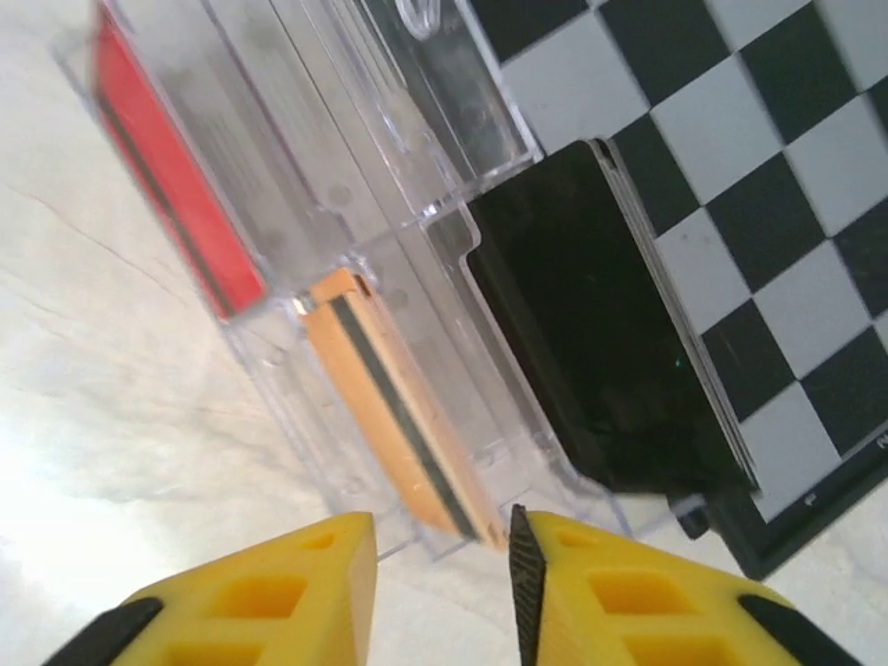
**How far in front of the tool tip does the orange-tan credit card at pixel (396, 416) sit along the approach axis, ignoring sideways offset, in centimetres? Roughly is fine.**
7cm along the approach axis.

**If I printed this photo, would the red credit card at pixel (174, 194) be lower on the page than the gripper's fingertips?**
No.

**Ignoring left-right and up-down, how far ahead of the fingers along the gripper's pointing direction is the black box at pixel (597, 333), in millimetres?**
49mm in the pointing direction.

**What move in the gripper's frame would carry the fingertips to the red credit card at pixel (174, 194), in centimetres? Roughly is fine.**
Move 9cm to the left, 3cm up and 12cm forward.

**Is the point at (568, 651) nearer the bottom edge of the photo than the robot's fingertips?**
Yes.

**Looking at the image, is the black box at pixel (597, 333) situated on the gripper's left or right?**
Right, I think.

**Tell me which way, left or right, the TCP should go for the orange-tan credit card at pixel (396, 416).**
The orange-tan credit card at pixel (396, 416)? left.

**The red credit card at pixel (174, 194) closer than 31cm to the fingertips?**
yes

